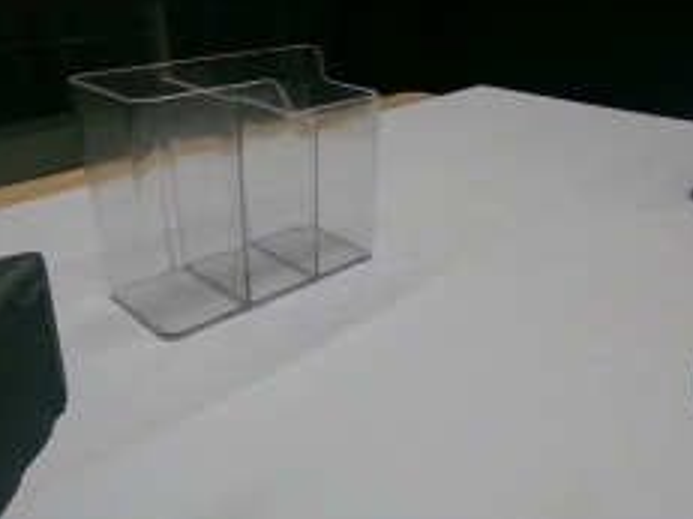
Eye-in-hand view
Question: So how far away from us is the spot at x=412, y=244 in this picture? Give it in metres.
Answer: 0.371 metres

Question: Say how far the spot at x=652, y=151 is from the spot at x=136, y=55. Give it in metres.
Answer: 1.842 metres

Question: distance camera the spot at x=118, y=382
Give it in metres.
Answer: 0.251 metres

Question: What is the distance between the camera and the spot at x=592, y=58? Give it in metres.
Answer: 1.084 metres

